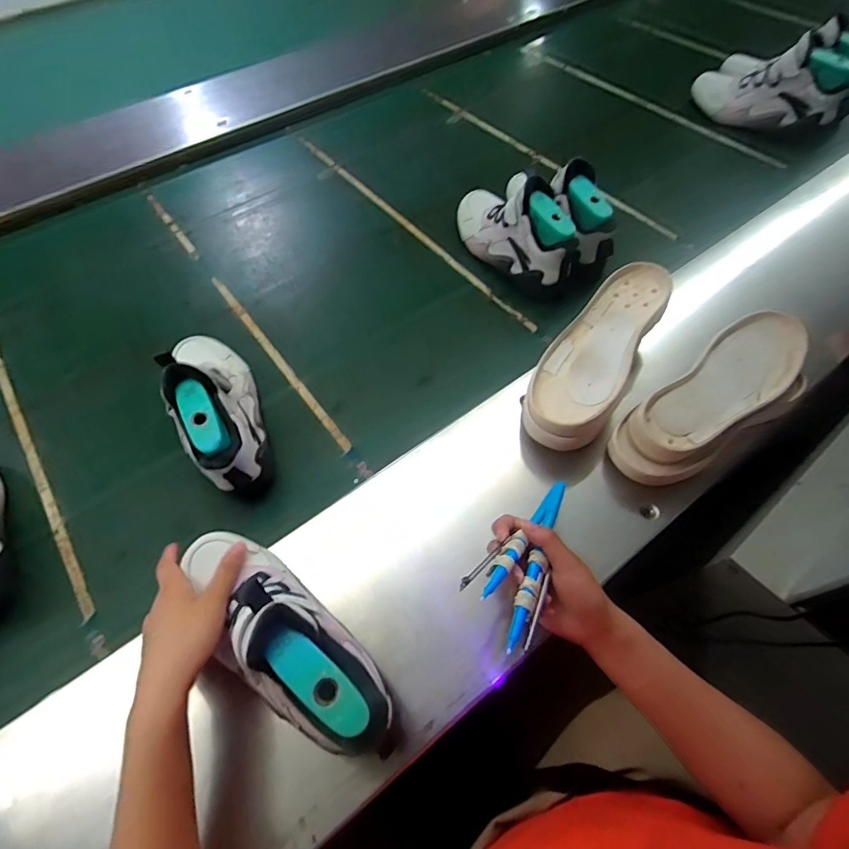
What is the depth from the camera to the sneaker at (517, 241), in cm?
71.3
